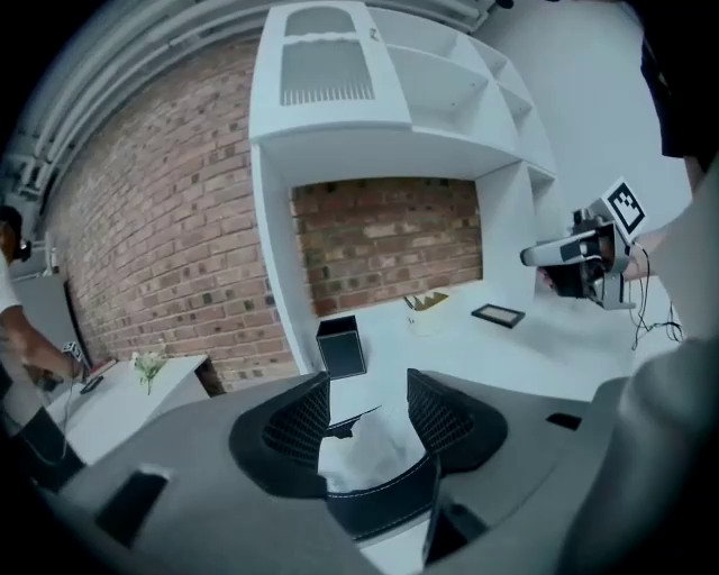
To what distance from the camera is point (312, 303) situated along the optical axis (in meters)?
0.59

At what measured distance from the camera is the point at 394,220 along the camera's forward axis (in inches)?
23.16

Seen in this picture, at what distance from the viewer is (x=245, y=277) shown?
52.8cm

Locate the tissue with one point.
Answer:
(365, 449)

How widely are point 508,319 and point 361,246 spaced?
0.54m

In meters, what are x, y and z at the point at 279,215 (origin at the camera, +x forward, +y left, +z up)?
(0.320, 0.180, 0.154)

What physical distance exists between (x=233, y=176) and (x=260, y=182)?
0.42m

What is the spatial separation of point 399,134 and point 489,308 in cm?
59.6

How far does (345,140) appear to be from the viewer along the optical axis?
27.7 cm

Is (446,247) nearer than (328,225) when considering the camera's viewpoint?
No

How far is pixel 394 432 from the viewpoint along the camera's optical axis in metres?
0.22

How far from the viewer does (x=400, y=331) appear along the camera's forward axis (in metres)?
0.51

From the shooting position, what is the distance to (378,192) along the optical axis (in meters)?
0.56

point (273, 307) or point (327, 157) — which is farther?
point (273, 307)

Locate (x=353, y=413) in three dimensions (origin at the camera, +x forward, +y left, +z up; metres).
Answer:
(0.267, 0.021, -0.230)

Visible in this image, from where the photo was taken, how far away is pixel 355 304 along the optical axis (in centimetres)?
62.6

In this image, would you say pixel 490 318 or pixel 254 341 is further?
pixel 254 341

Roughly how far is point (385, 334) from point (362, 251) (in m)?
0.29
